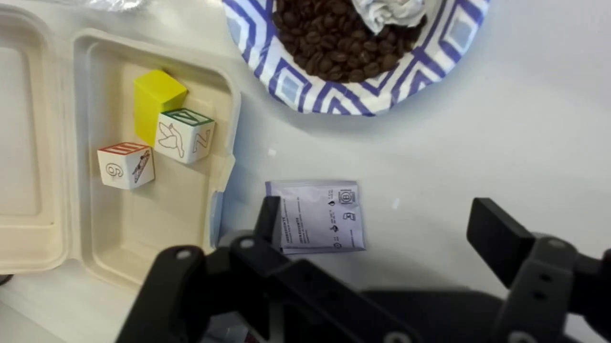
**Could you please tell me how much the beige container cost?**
Sorry, the photo can't show its price.

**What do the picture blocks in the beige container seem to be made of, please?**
They seem to be made of wood, with painted or printed faces.

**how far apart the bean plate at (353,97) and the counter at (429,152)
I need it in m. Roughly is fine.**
0.07

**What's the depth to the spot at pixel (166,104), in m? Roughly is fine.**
0.26

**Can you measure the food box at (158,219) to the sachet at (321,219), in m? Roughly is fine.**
0.16

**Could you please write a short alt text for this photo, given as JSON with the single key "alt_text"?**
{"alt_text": "A black gripper above a white surface with a small packet, a patterned dish of dark brown beans and a beige container holding blocks."}

